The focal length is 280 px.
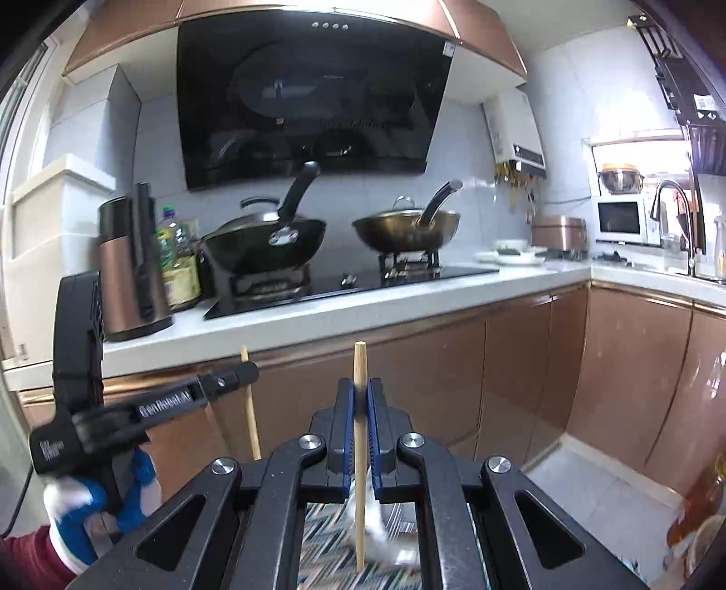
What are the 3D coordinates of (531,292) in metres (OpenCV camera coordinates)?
(0.431, -0.060, 0.604)

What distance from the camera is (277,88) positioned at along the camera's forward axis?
525 mm

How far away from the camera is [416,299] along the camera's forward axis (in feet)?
1.587

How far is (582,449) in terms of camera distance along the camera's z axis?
80.7 centimetres

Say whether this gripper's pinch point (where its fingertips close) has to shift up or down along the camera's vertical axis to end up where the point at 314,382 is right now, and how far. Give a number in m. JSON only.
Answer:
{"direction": "down", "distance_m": 0.074}

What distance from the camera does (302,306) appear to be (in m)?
0.474

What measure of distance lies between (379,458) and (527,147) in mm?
1625

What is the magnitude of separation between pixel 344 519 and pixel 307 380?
259 millimetres

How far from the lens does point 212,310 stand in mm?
550

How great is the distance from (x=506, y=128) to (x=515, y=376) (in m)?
1.207

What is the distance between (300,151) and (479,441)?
103.7cm

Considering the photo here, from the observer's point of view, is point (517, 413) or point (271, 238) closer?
point (271, 238)

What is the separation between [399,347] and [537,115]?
1708mm

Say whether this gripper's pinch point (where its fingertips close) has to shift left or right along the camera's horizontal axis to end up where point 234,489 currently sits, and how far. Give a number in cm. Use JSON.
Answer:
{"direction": "left", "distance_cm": 3.2}

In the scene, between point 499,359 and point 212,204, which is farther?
point 212,204

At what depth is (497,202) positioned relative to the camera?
1228 millimetres

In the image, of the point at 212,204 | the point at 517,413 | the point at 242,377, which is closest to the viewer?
the point at 242,377

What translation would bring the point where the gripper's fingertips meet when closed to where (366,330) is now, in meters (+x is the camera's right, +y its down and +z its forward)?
(0.011, -0.013, 0.339)

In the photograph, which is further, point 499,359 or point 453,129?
point 453,129

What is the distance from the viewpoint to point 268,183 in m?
0.865

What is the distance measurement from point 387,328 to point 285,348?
0.579 ft

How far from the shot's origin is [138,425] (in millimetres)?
96

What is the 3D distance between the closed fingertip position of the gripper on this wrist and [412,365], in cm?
40.4

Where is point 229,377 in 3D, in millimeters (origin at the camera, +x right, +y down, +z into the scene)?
(-94, 45, 184)

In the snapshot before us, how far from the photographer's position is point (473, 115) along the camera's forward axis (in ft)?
3.576

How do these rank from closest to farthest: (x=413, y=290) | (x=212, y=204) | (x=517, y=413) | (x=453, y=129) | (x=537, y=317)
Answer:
(x=413, y=290) → (x=537, y=317) → (x=517, y=413) → (x=212, y=204) → (x=453, y=129)

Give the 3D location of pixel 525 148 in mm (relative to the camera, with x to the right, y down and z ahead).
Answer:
(869, -875, 1068)
